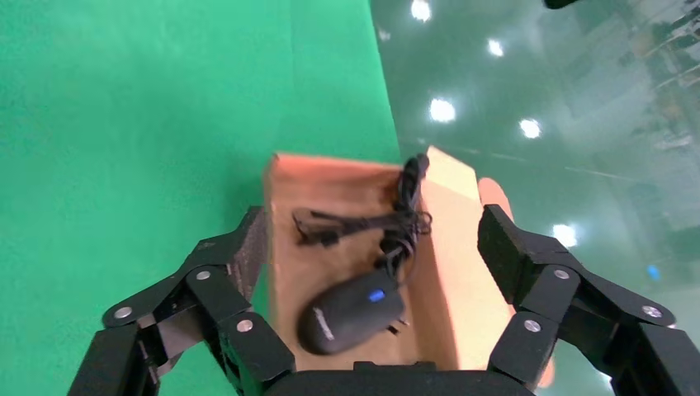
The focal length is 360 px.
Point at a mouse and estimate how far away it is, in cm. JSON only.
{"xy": [353, 311], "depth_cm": 35.8}
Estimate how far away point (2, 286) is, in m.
0.27
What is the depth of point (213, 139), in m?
0.39
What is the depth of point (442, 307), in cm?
39.3
